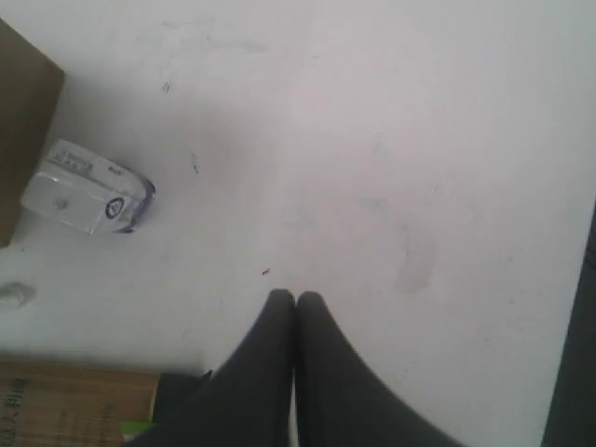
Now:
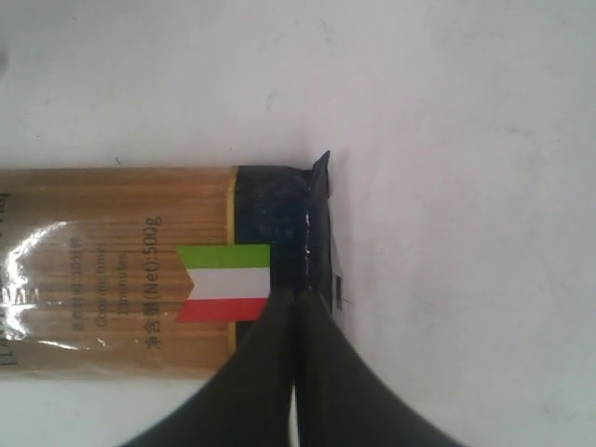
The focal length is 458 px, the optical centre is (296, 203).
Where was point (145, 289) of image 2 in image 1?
[98, 443]
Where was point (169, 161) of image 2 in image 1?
[121, 360]
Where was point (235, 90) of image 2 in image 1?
[165, 324]
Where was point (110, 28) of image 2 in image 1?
[100, 281]
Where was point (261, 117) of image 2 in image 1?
[178, 340]
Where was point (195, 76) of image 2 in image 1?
[144, 314]
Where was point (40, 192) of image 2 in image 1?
[45, 380]
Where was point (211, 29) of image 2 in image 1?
[158, 289]
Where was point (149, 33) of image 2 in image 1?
[122, 287]
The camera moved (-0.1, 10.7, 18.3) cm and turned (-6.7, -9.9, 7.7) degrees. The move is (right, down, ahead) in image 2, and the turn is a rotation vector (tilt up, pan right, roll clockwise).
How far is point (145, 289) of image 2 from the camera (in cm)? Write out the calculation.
Same point in image 1: (98, 443)
Lens distortion: small
With the camera's turn undone = (98, 443) rotated by (6.7, 9.9, -7.7) degrees = (220, 385)
Parallax in y = 385 - 289 = 96 px
Pixels from centre = 385 - 203 = 182 px
Depth = (focal length * move down - pixels from centre * move ahead) / parallax = (458 * 10.7 - 182 * 18.3) / 96 = (4900.6 - 3330.6) / 96 = 1570 / 96 = 16.4 cm
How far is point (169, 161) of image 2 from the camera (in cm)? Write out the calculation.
Same point in image 1: (121, 360)
Lens distortion: small
With the camera's turn undone = (121, 360) rotated by (6.7, 9.9, -7.7) degrees = (228, 312)
Parallax in y = 312 - 161 = 151 px
Pixels from centre = 312 - 203 = 109 px
Depth = (focal length * move down - pixels from centre * move ahead) / parallax = (458 * 10.7 - 109 * 18.3) / 151 = (4900.6 - 1994.7) / 151 = 2905.9 / 151 = 19.2 cm
